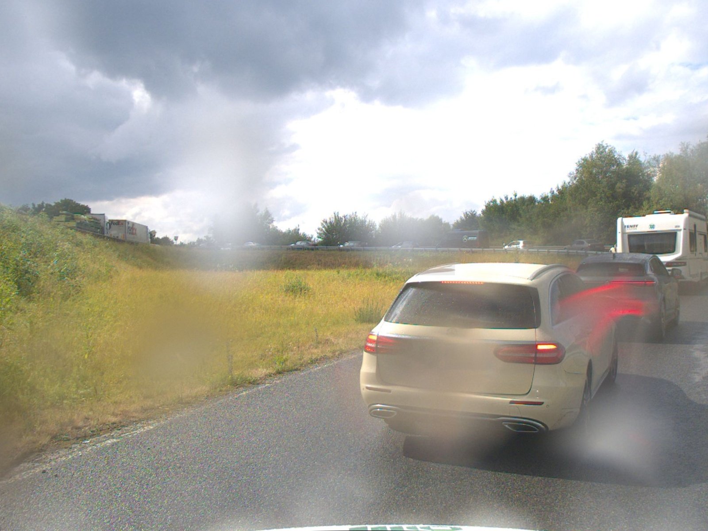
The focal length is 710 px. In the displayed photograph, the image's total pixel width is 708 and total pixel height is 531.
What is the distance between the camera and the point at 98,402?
8.31 metres

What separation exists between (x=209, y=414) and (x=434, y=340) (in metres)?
2.80

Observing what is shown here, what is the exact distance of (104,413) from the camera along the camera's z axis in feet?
24.4

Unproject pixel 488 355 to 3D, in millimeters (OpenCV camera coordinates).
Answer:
(1003, 642, 5297)

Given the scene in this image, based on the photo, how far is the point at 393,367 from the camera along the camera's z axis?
5.67 m

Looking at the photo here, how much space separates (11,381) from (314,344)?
595 cm

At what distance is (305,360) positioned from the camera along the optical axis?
10.8 m

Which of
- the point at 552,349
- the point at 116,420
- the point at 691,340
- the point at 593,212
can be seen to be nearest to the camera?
the point at 552,349

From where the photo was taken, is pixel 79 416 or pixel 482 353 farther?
pixel 79 416

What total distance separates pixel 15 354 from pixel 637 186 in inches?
2992

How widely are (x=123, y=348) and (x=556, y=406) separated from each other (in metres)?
8.64

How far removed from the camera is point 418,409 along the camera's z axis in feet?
17.8

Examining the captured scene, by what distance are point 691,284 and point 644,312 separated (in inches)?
464

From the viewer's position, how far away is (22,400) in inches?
319

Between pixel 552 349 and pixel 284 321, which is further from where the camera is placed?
pixel 284 321

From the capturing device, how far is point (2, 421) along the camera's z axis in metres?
6.96

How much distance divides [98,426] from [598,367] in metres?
4.60

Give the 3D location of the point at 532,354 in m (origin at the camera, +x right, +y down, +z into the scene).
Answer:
(1.32, 0.63, 5.27)

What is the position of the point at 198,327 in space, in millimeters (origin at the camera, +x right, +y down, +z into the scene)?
(-3293, 1246, 15248)

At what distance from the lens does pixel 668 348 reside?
1160cm

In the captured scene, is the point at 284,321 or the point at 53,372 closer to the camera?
the point at 53,372

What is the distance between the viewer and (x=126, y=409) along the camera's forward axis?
24.8 feet

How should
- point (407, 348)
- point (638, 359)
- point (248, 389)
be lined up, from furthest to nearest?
point (638, 359) > point (248, 389) > point (407, 348)
